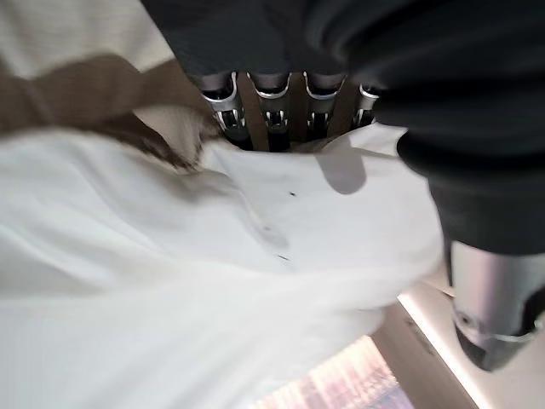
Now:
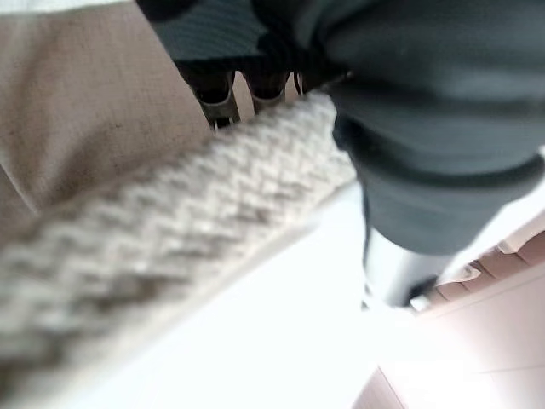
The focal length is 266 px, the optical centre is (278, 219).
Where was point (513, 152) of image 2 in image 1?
out of view
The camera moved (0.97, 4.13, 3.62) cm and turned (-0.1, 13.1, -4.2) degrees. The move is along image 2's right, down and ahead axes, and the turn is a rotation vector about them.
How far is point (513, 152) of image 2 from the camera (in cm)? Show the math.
In image 1: out of view, so can't triangulate
Depth by eye ≈ 6.4 cm
